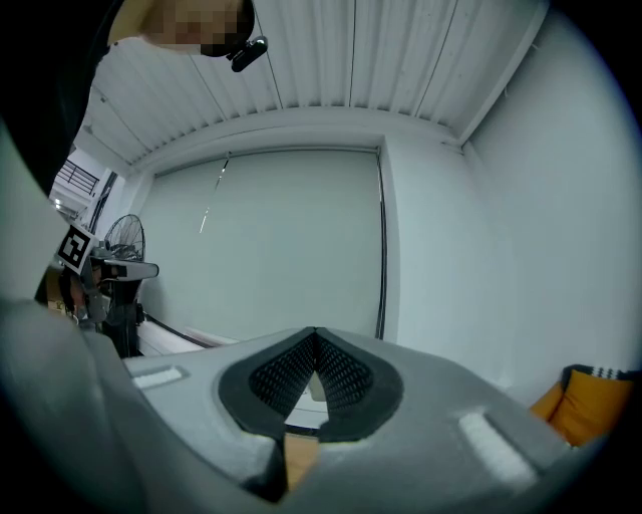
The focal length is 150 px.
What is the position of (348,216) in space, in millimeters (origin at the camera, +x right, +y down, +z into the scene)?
(229, -316, 1168)

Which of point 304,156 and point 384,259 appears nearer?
point 384,259

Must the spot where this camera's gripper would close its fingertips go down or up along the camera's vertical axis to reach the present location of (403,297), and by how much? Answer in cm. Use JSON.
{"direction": "down", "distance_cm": 18.9}

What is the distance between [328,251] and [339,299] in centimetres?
35.9

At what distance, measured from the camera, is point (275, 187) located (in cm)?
125.4

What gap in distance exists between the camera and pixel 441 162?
3.305 feet

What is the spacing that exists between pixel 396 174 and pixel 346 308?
107.6cm

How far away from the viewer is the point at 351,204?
1.19m

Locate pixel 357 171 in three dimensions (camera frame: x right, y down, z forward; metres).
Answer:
(0.345, -0.774, 1.253)

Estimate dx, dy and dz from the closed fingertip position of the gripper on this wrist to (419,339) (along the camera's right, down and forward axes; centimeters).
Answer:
(59.4, 43.7, 62.2)

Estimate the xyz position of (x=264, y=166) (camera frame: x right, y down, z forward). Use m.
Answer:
(-0.542, -0.883, 1.311)

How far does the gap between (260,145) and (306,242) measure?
3.873ft

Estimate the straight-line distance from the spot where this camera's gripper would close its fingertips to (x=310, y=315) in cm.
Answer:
99.3

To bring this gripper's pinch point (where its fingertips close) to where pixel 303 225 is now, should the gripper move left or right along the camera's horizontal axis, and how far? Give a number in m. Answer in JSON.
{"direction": "left", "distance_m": 0.120}

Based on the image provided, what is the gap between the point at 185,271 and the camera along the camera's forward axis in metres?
1.11

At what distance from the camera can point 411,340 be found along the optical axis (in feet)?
2.41

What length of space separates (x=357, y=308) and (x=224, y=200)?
4.896 ft

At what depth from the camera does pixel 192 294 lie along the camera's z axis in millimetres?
1064

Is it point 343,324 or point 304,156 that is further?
point 304,156

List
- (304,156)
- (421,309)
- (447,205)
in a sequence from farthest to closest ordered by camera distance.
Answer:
(304,156) → (447,205) → (421,309)

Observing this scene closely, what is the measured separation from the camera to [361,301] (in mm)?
1035

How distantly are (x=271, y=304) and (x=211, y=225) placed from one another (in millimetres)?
911

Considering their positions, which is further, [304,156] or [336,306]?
[304,156]

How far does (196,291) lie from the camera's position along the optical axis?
107.0 centimetres

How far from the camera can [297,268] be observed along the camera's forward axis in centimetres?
109.9

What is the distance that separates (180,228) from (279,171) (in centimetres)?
116.4

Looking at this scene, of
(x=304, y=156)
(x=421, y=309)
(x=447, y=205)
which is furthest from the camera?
(x=304, y=156)
